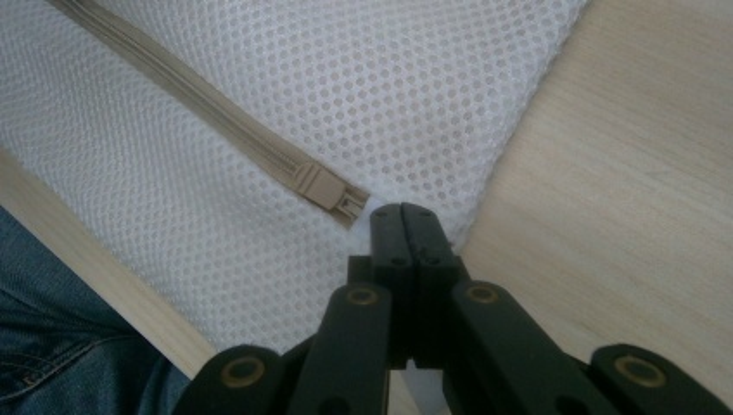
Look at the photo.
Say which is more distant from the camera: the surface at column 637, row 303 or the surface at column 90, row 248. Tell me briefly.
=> Farther: the surface at column 90, row 248
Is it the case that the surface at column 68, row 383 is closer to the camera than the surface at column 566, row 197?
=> no
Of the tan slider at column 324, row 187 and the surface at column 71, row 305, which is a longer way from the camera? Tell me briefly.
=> The surface at column 71, row 305.
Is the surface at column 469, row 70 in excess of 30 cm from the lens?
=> no
